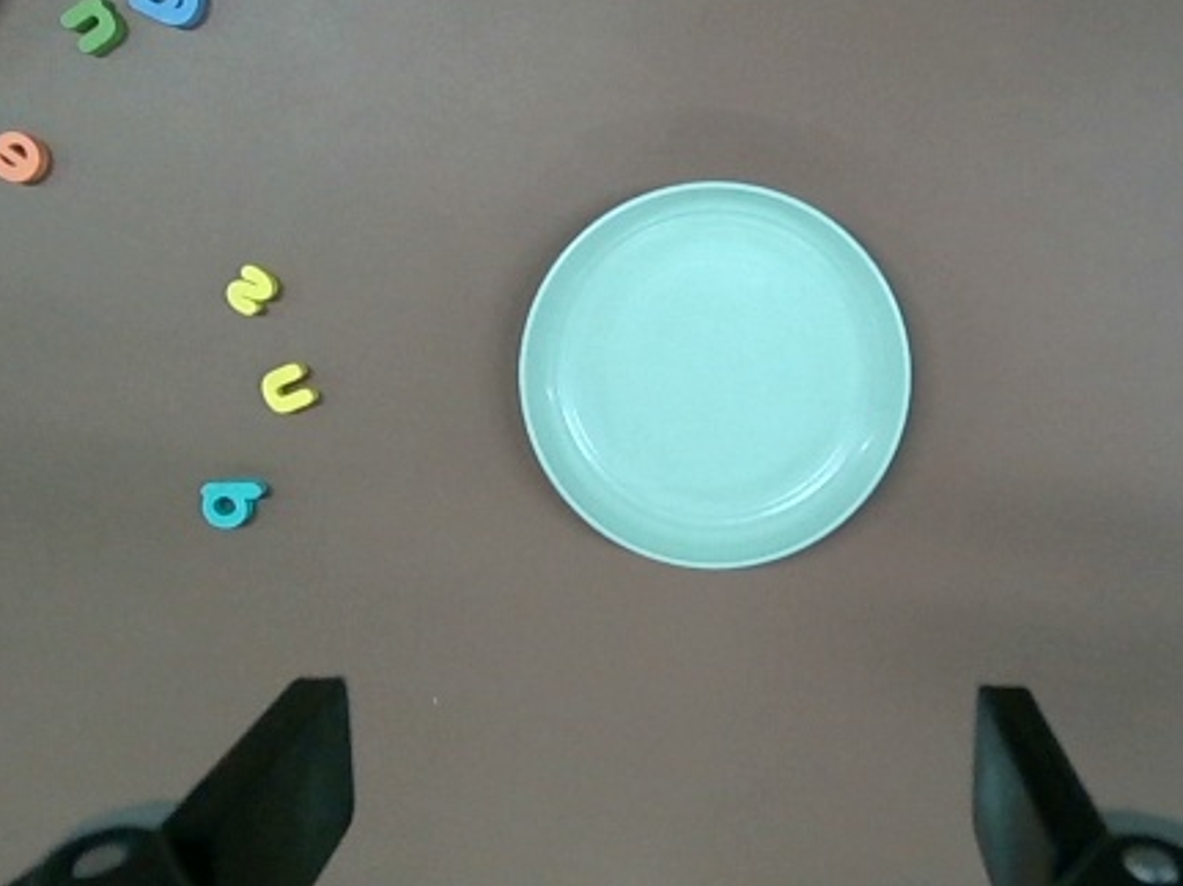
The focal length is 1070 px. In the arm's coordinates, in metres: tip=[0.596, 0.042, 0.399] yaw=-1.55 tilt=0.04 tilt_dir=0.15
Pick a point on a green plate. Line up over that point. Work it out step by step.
Green plate: pixel (715, 344)
Going straight down, the gripper lands at: (719, 381)
Offset right in the picture ≈ -0.003 m
Offset up in the picture ≈ 0.020 m
Picture right, in the arm's axes = (cos(yaw), sin(yaw)) = (cos(-1.55), sin(-1.55)) = (0.021, -1.000)
Picture up, in the arm's axes = (-sin(yaw), cos(yaw)) = (1.000, 0.021)
Move = offset right × picture right + offset up × picture up = -0.003 × (0.021, -1.000) + 0.020 × (1.000, 0.021) = (0.020, 0.003) m
Goal = tip + move = (0.596, 0.042) + (0.020, 0.003) = (0.616, 0.045) m
Distance to move = √(0.020² + 0.003²) = 0.02022 m
Lined up before moving (within 0.02 m)? 0.02022 ≥ 0.02, so no
